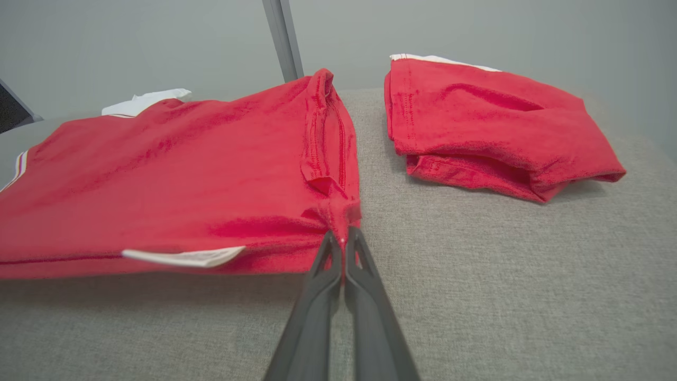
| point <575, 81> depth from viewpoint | 0.524 meters |
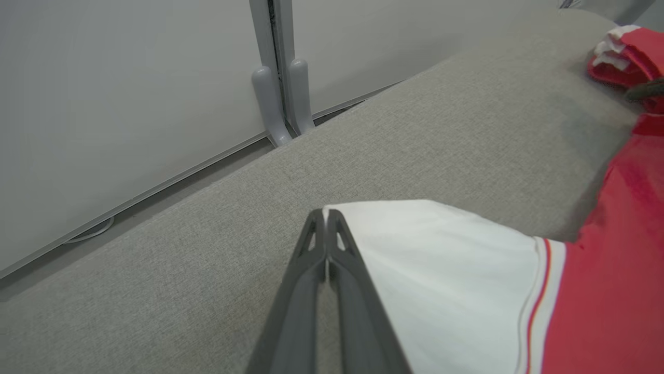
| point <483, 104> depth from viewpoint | 0.286 meters |
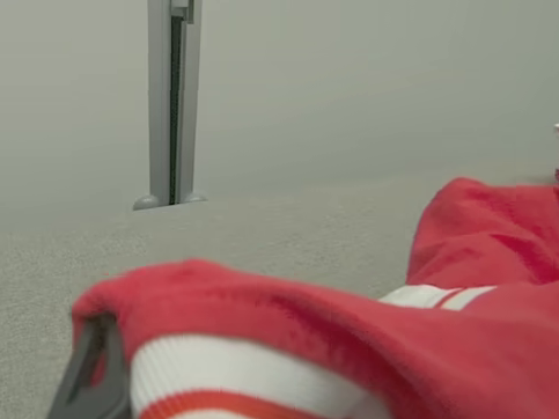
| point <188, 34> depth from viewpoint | 0.731 meters |
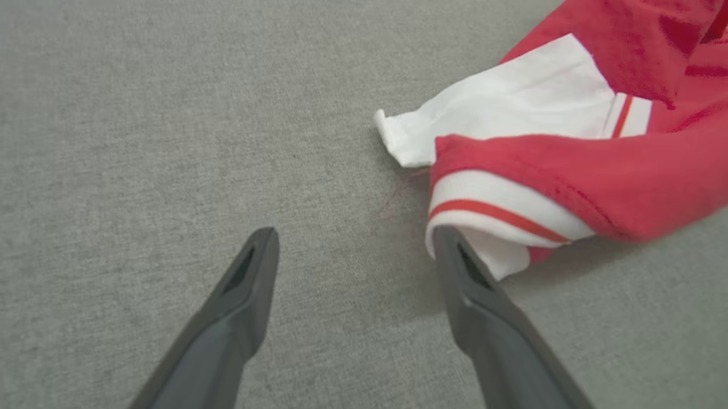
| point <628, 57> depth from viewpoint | 0.213 meters |
